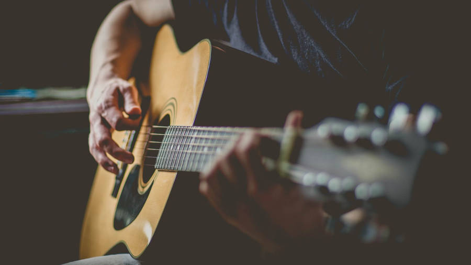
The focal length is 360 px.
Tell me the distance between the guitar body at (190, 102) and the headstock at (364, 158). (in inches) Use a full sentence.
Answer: The headstock at (364, 158) lies at a distance from the guitar body at (190, 102) of about 14.3 in.
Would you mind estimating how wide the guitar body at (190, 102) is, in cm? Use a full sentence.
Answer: The guitar body at (190, 102) is roughly 35.6 cm across.
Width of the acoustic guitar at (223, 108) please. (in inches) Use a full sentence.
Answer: Side to side, the width of the acoustic guitar at (223, 108) is about 15.6 in.
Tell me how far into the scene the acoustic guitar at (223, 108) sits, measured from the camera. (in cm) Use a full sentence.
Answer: The depth of the acoustic guitar at (223, 108) is 64.1 cm.
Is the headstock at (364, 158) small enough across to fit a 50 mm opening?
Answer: no
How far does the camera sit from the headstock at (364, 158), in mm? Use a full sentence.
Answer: From the viewpoint of this photo, the headstock at (364, 158) is 367 mm away.
